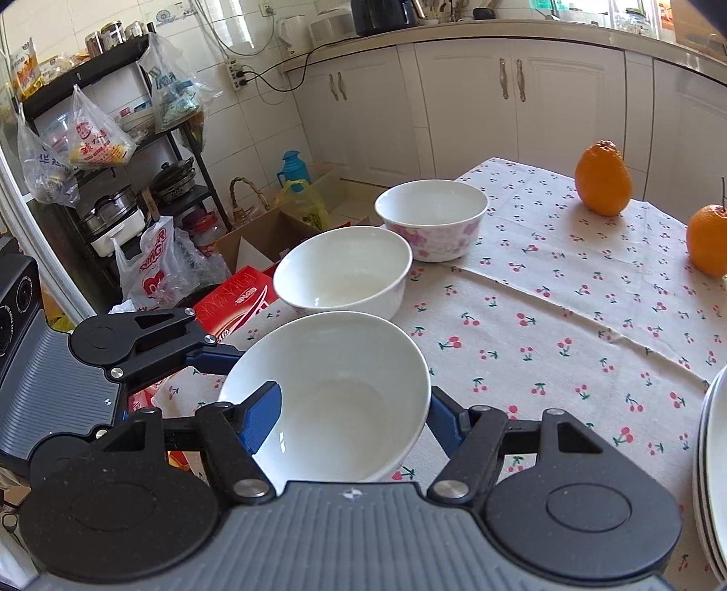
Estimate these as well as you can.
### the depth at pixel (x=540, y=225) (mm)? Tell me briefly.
Pixel (x=540, y=225) lies at roughly 339 millimetres from the camera.

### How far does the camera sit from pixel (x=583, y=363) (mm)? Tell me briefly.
Looking through the camera, pixel (x=583, y=363) is about 209 millimetres away.

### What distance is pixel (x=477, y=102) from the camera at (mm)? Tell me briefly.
Pixel (x=477, y=102) is at a depth of 942 millimetres.

